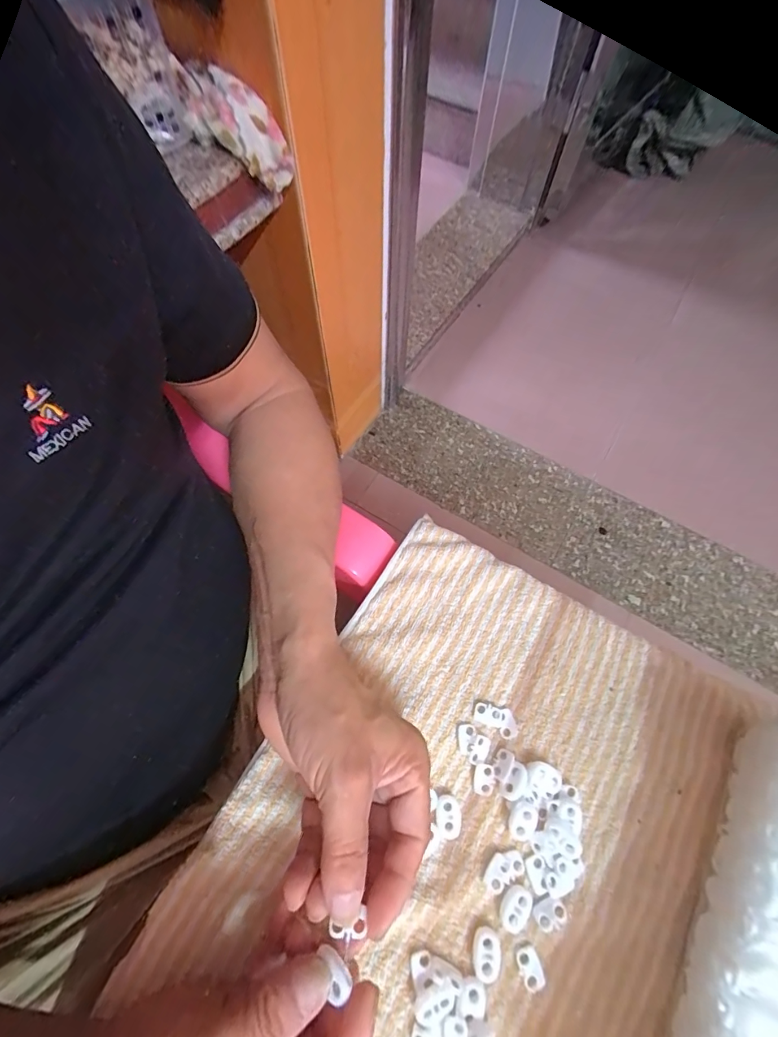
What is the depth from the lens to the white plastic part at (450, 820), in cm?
25.8
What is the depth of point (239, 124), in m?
0.361
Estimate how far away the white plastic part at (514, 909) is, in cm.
23.8
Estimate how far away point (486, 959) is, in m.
0.227
